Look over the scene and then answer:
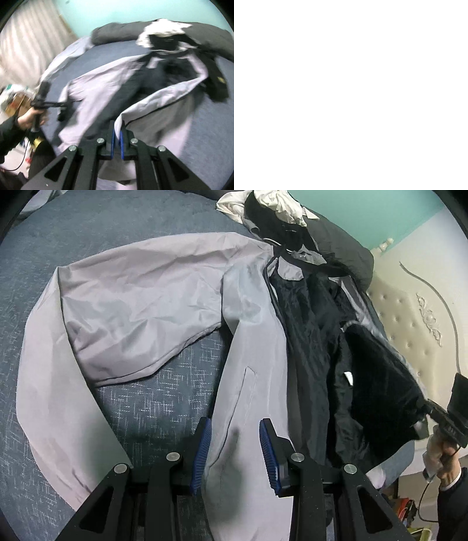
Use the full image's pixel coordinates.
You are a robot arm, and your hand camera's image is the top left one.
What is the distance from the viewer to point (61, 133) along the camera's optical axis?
32.0 centimetres

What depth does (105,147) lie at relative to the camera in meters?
0.084

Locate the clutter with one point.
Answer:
(14, 99)

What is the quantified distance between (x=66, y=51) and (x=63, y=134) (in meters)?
1.443

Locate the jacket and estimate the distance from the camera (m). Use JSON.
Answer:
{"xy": [93, 87], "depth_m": 0.449}

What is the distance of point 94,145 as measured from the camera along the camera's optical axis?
0.268 ft

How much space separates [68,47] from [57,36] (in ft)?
1.445

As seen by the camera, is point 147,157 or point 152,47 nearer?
point 147,157

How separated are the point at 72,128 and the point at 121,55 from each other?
0.613m

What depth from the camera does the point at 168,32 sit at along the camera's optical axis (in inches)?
16.78

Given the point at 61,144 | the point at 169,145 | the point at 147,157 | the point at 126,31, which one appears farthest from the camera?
the point at 126,31

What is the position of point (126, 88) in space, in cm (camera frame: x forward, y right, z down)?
(34.1, 3.6, -4.4)

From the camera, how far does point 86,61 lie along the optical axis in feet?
2.687

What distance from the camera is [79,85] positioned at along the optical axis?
0.489m

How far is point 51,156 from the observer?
28.3 cm

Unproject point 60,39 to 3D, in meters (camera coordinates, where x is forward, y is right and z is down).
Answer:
(1.252, -1.152, -1.248)

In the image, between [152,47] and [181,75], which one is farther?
[152,47]

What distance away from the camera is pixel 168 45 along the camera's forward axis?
463 mm

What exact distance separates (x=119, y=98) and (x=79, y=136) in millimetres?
210
